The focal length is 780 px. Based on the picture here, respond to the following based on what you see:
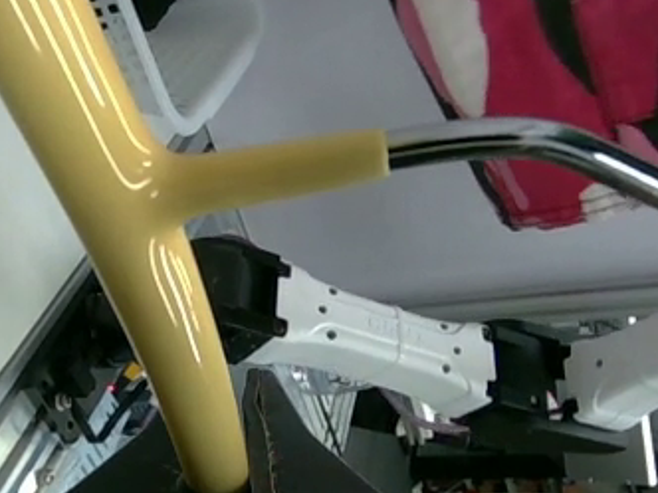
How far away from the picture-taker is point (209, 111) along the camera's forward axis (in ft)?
1.989

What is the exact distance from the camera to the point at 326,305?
555 millimetres

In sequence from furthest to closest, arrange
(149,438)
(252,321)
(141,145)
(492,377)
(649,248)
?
(649,248) → (492,377) → (252,321) → (149,438) → (141,145)

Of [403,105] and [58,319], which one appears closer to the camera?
[58,319]

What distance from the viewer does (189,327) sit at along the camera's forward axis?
80 mm

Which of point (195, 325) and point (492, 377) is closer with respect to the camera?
point (195, 325)

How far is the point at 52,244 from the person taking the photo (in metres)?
0.557

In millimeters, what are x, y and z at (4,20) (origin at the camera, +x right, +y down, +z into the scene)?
(-26, -18, 59)

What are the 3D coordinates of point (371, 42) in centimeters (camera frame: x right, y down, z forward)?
(3.8, -19.3, 75.8)

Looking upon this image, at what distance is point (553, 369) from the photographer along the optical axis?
2.159ft

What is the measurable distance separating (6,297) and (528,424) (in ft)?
1.326

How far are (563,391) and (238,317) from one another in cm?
29.6

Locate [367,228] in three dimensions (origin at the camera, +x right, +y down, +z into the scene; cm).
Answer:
(4.0, -1.9, 87.7)

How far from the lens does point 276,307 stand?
0.528 meters

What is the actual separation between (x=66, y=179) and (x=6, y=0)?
16mm

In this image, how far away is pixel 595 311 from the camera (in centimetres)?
86.9

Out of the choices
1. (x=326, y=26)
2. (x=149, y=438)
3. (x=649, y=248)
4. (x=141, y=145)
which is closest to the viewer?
(x=141, y=145)

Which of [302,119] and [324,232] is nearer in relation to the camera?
[302,119]

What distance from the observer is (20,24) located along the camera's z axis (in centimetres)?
6.0

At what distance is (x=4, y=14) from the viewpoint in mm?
59

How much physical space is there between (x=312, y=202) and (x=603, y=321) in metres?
0.343

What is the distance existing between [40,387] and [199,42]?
0.351m
